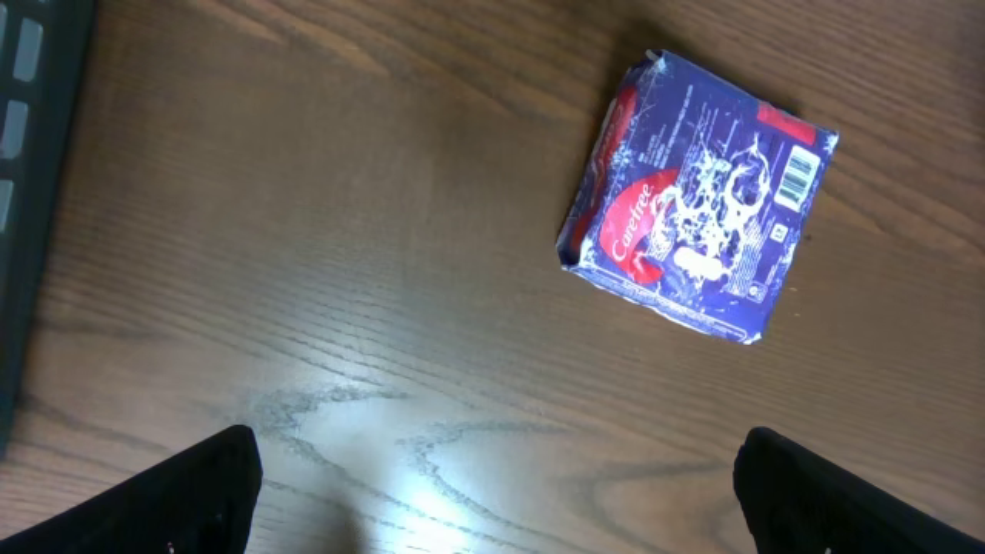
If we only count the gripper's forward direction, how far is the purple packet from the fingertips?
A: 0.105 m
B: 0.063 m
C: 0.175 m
C
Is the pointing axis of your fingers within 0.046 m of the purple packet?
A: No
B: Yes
A
